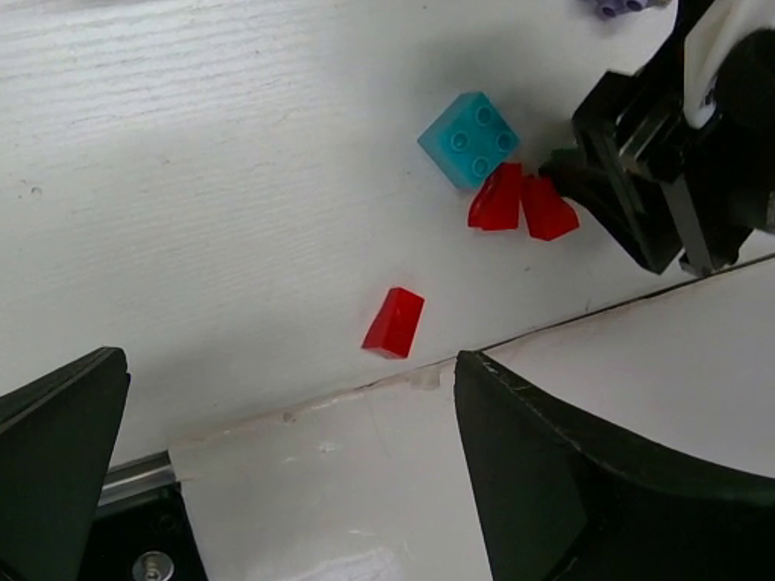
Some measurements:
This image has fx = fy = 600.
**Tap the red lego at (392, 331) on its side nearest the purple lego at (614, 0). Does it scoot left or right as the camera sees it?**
Left.

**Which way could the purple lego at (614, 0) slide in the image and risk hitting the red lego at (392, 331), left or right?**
Left.

